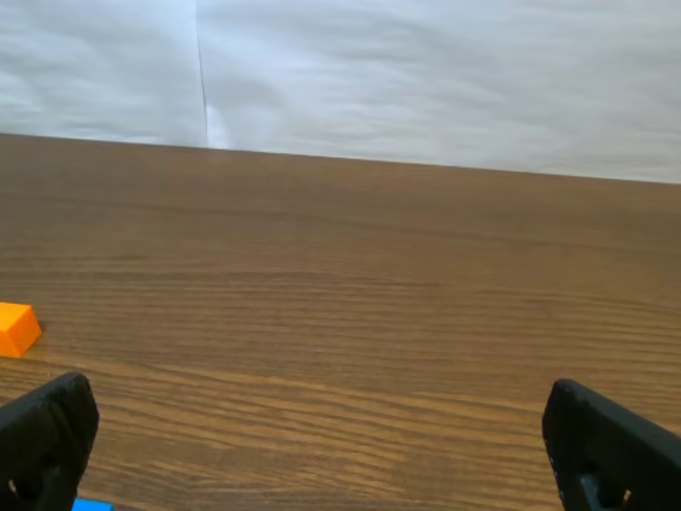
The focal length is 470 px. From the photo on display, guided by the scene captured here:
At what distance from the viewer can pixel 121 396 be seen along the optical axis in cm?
28.9

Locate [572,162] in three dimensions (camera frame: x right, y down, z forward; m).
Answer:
(0.299, -0.120, 0.613)

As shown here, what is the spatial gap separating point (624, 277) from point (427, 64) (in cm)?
31.8

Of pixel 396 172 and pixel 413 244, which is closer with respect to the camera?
pixel 413 244

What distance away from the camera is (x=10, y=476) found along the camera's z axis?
0.230ft

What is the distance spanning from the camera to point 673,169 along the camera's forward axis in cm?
61.0

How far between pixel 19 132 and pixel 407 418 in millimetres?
680

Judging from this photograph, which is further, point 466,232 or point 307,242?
point 466,232

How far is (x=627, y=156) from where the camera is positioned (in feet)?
1.98

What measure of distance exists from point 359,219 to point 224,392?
0.26 m

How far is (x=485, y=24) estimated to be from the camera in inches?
20.95

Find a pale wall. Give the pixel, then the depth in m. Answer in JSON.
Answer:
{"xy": [463, 85], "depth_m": 0.570}

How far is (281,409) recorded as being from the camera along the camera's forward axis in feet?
0.95

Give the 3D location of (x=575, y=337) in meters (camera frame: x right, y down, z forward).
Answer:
(0.180, 0.063, 0.363)

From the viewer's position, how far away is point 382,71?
56.7 cm

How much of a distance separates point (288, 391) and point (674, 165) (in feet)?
1.92

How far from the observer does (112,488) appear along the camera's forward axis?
0.784 feet

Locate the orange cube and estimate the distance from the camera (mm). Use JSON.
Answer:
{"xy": [4, 331], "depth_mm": 298}

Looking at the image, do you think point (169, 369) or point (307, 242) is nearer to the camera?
point (169, 369)
